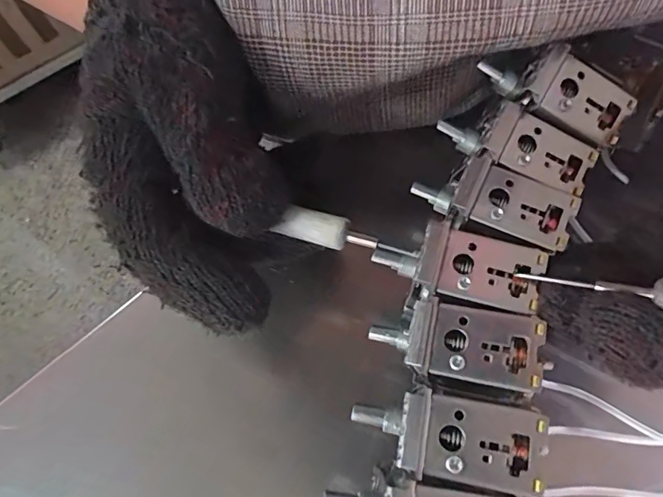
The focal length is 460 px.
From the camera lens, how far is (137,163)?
0.151 meters

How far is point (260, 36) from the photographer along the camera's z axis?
16.0 cm

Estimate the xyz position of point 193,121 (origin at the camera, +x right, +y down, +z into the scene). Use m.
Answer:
(-0.042, -0.039, 0.141)

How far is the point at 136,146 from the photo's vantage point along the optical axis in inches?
5.95

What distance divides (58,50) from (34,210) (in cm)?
47.4

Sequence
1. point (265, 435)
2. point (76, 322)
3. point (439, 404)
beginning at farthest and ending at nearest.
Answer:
point (76, 322)
point (265, 435)
point (439, 404)

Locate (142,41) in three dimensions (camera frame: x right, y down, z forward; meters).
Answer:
(-0.058, -0.064, 0.143)

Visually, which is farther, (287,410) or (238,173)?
(287,410)

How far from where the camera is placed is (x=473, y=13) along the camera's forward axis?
14.4 cm

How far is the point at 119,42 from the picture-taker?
0.482 ft

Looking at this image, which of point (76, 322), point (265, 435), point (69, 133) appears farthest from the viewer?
point (69, 133)

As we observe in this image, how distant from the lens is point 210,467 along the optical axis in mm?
1009

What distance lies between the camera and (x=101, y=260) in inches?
50.03

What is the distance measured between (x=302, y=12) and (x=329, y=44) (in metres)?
0.013

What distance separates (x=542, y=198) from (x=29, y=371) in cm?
134.3

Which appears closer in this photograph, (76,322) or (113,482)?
(113,482)

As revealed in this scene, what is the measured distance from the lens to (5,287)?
1.240m

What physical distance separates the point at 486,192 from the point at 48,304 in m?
1.338

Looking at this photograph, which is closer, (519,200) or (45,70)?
(519,200)

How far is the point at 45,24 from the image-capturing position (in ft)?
4.165

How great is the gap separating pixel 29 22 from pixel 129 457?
1139 mm

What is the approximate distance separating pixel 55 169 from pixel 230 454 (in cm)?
101.8

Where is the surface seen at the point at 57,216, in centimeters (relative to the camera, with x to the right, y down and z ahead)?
(-77.7, -9.0, 131.6)
